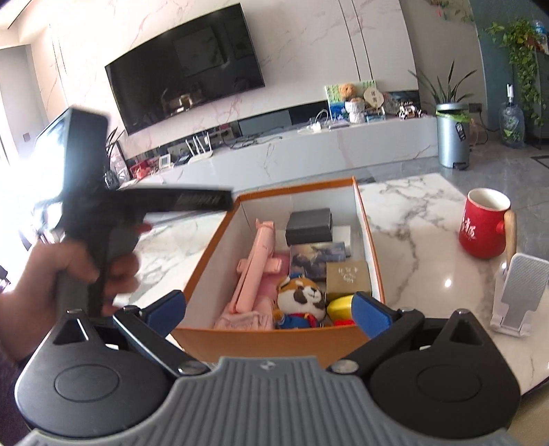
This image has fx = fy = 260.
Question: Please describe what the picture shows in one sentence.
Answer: A black gripper is positioned in front of an open brown box with a grey interior, which holds soft toys and other small items on a table in a room.

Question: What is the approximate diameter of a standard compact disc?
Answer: A standard compact disc is approximately 12 centimetres in diameter.

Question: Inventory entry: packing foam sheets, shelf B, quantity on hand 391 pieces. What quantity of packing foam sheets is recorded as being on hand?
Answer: 391 pieces

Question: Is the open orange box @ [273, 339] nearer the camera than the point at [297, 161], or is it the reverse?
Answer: the open orange box @ [273, 339]

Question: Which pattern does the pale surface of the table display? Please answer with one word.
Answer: Marbled

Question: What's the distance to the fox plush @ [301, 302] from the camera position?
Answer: approximately 28.8 centimetres

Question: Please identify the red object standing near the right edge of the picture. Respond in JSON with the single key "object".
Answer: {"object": "mug"}

